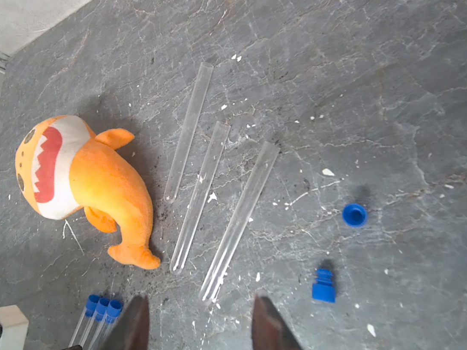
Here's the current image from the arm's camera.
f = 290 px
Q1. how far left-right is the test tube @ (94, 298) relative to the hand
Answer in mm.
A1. Estimate: 132 millimetres left.

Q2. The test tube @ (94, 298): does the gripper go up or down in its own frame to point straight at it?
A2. In the gripper frame, pointing straight at the test tube @ (94, 298) requires the gripper to move down.

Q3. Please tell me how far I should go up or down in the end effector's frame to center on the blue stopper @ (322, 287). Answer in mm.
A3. In gripper coordinates, the vertical correction needed to align with the blue stopper @ (322, 287) is 92 millimetres down.

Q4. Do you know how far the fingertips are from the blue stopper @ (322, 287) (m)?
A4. Distance is 0.149 metres.

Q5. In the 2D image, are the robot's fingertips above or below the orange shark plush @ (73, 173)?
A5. In the 2D image, the robot's fingertips are below the orange shark plush @ (73, 173).

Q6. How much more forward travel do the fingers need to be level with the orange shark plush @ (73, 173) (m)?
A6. 0.203 metres.

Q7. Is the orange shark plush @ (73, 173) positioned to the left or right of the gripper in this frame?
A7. Left for the orange shark plush @ (73, 173).

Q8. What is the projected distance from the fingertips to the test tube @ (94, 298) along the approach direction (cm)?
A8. 16.8 centimetres forward.

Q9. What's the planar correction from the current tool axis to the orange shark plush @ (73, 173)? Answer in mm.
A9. The gripper should go 143 millimetres left and 78 millimetres down.

